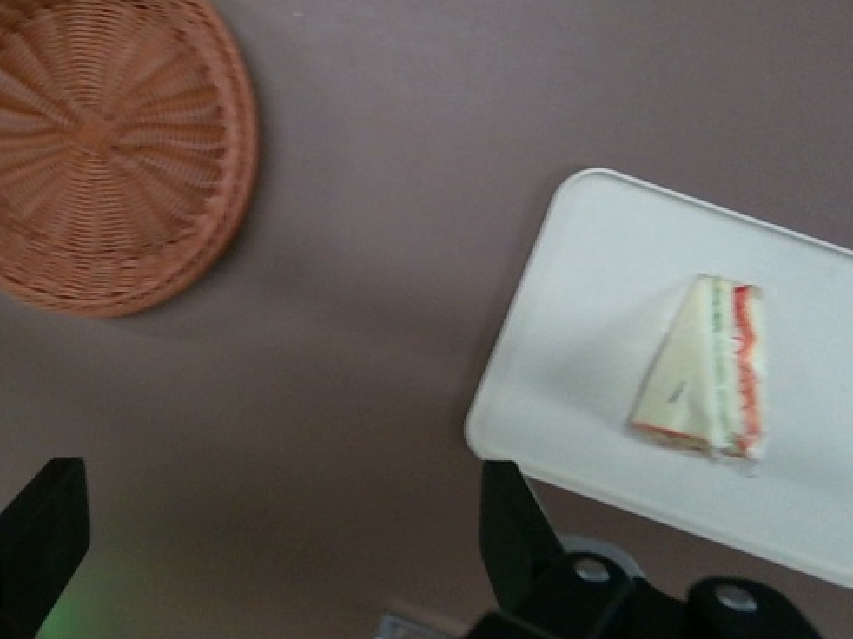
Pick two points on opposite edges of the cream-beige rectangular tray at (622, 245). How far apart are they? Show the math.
Physical size ≈ 26.5 cm
Opposite edges: (669, 523), (773, 226)
Size in pixels = √((773 - 669)² + (523 - 226)²) = 315 px
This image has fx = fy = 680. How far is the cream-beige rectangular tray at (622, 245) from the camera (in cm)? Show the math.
Distance = focal length × physical size / size in pixels = 680 × 26.5 / 315 = 57.2 cm
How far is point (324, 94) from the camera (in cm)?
55.0
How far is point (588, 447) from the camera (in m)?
0.575
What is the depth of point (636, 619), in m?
0.098
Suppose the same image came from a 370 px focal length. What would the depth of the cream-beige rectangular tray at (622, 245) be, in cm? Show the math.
Distance = focal length × physical size / size in pixels = 370 × 26.5 / 315 = 31.1 cm
